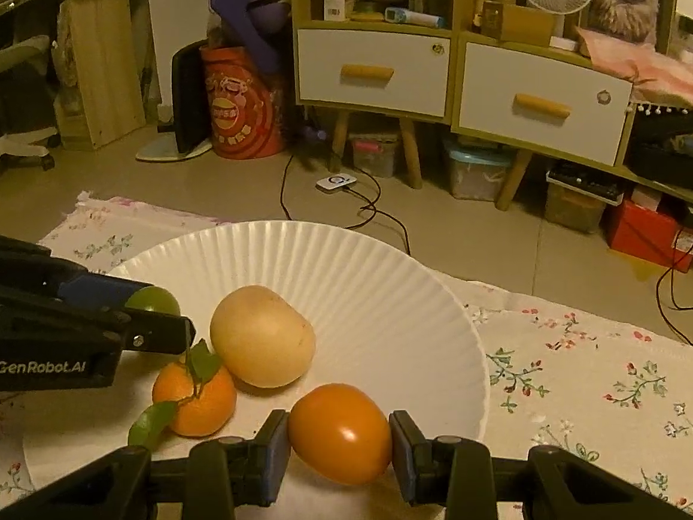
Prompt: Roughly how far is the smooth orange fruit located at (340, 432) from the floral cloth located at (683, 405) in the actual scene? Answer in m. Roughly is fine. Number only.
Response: 0.22

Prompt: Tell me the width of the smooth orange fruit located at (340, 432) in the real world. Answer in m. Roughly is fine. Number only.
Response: 0.04

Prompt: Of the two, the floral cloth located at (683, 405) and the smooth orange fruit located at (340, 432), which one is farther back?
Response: floral cloth

